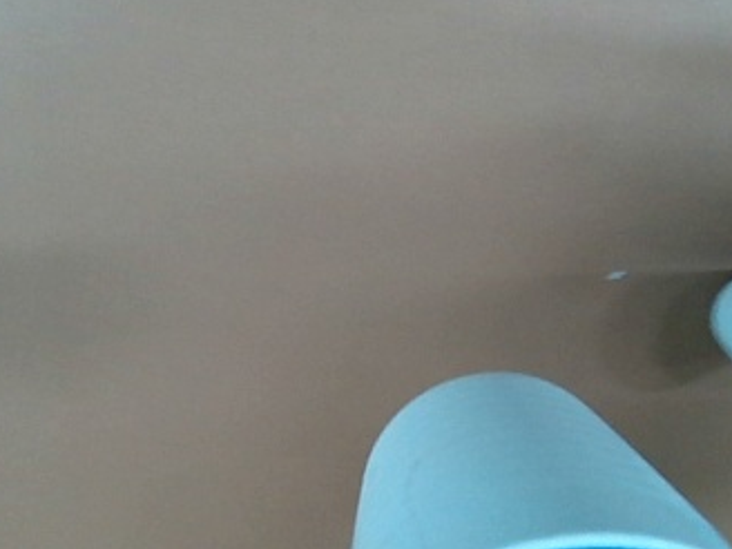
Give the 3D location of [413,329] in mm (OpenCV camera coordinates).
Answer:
(30, 34, 532)

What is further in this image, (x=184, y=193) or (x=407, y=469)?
(x=184, y=193)

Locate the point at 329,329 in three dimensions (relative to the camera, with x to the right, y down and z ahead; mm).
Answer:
(-22, 34, 528)

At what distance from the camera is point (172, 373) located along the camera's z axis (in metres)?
0.530

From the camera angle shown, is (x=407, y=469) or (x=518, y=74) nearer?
(x=407, y=469)

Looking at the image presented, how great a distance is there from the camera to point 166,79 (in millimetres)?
483

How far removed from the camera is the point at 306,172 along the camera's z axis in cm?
50.1

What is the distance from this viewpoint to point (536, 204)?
0.515m

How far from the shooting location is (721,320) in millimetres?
527

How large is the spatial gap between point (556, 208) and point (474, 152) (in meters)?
0.061

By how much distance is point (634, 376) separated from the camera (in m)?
0.550

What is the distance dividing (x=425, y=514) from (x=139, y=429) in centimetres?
44.2

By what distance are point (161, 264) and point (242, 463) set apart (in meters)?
0.138

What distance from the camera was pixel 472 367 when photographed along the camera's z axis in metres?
0.542

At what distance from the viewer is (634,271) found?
530 mm

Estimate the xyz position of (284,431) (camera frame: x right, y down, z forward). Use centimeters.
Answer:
(-5.1, 10.0, 54.6)

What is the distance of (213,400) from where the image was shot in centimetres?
53.7

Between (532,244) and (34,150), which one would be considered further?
(532,244)

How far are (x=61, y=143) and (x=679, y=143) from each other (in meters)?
0.355

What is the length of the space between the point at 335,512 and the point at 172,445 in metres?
0.114

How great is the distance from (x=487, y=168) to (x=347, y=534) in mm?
257

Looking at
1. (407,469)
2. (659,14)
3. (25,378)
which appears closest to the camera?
(407,469)

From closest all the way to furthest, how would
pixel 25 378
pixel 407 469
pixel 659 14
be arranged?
pixel 407 469 < pixel 659 14 < pixel 25 378
